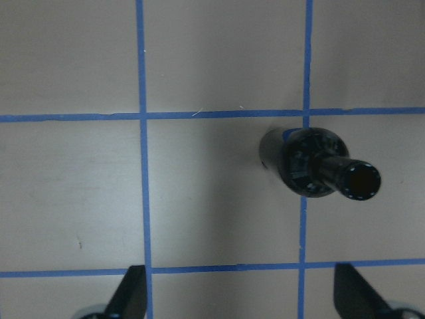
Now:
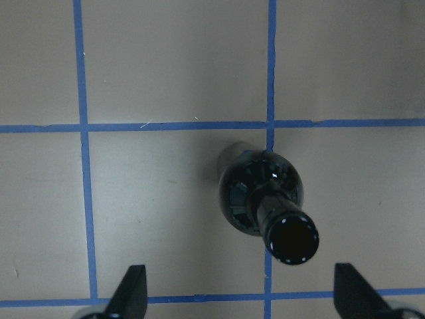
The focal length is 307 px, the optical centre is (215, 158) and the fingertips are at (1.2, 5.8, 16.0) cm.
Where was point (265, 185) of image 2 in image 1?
[322, 152]
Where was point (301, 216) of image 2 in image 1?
[365, 163]
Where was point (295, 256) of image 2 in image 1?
[366, 195]
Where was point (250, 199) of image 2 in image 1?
[311, 164]
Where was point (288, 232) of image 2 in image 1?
[358, 177]
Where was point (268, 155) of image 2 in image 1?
[318, 130]
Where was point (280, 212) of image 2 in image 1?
[348, 164]
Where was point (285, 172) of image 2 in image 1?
[336, 143]
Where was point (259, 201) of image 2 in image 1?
[319, 165]
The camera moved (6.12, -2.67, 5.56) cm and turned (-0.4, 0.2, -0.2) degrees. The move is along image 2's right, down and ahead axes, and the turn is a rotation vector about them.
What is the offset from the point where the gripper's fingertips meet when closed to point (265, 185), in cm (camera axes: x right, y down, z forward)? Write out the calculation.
Same point in image 1: (322, 152)
Lens distortion: small
Corrected for the turn = (322, 152) rotated by (0.4, -0.2, 0.2) degrees = (321, 150)
Shift in x = 321 - 265 = 56 px
Pixels from centre = 321 - 215 = 106 px
Depth = (focal length × move right - pixels from centre × move ahead) / shift = (307 × 6.12 - 106 × 5.56) / 56 = (1878.84 - 589.36) / 56 = 1289.48 / 56 = 23.0 cm
Right of the camera = (x - centre x) × depth / focal length = (265 - 215) × 23.0 / 307 = 3.7 cm
Down from the camera = (y - centre y) × depth / focal length = (185 - 158) × 23.0 / 307 = 2.0 cm
From the fingertips = (right, down, depth) - fingertips = (3.7, 2.0, 23.0) - (1.2, 5.8, 16.0) = (2.5, -3.8, 7.0) cm
If I closed now, would that point be between the fingertips? no
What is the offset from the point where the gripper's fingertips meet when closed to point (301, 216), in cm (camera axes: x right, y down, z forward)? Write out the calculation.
Same point in image 1: (365, 163)
Lens distortion: small
Corrected for the turn = (365, 163) rotated by (0.4, -0.2, 0.2) degrees = (364, 161)
Shift in x = 364 - 301 = 63 px
Pixels from centre = 364 - 215 = 149 px
Depth = (focal length × move right - pixels from centre × move ahead) / shift = (307 × 6.12 - 149 × 5.56) / 63 = (1878.84 - 828.44) / 63 = 1050.4 / 63 = 16.7 cm
Right of the camera = (x - centre x) × depth / focal length = (301 - 215) × 16.7 / 307 = 4.7 cm
Down from the camera = (y - centre y) × depth / focal length = (216 - 158) × 16.7 / 307 = 3.2 cm
From the fingertips = (right, down, depth) - fingertips = (4.7, 3.2, 16.7) - (1.2, 5.8, 16.0) = (3.5, -2.6, 0.7) cm
If I closed now, would that point be between the fingertips? no
